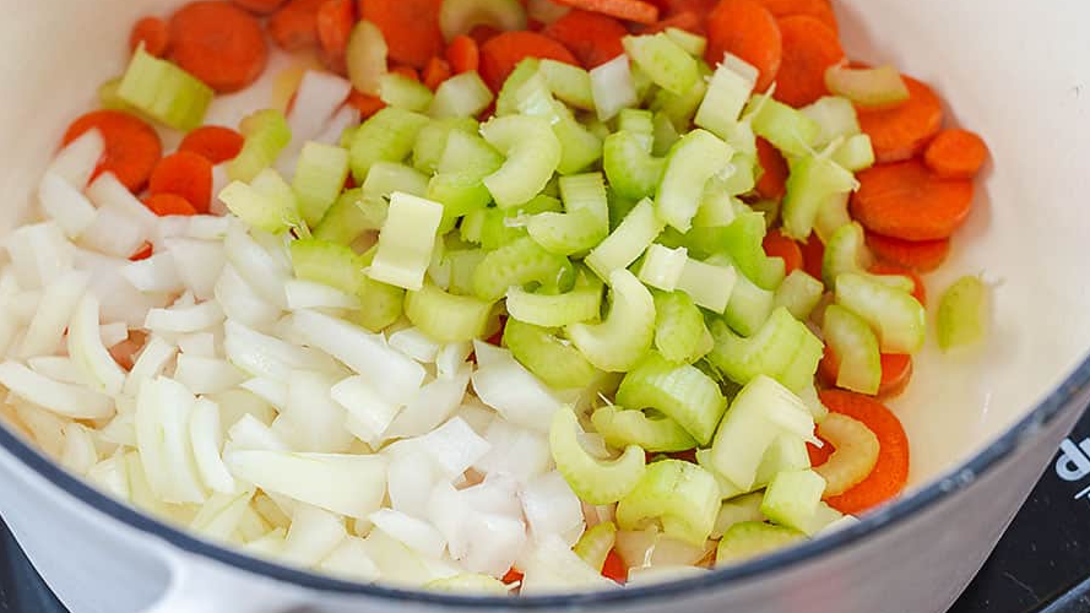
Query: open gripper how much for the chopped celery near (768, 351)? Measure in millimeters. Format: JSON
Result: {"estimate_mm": 13}
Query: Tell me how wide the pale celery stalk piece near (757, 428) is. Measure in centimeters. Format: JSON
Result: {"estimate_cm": 1.5}
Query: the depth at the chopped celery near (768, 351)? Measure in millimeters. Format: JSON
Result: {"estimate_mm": 425}
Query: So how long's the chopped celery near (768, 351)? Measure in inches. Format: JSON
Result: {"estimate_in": 0.8}
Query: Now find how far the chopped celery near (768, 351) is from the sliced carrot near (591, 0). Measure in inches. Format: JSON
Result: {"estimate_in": 3.8}
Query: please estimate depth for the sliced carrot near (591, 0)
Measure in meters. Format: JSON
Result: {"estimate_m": 0.481}
